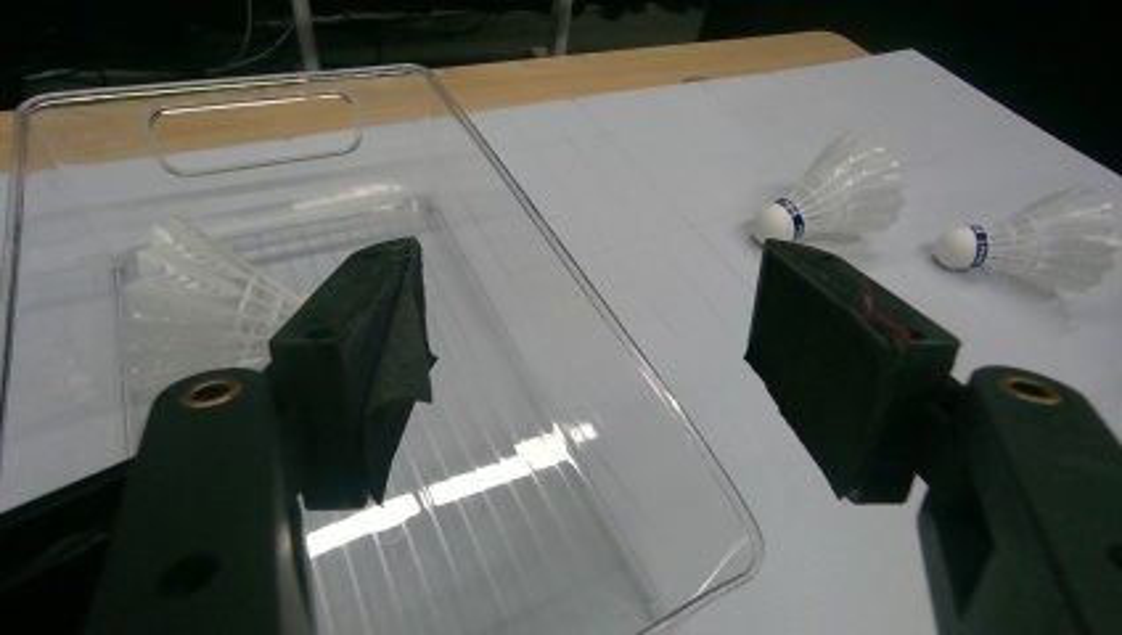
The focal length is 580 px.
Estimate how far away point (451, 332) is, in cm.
26.3
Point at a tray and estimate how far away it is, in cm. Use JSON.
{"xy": [562, 522], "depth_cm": 21.1}
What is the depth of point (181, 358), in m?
0.21
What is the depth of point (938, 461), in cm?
7.5
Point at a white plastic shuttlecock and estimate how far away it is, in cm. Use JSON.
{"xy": [842, 202], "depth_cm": 32.5}
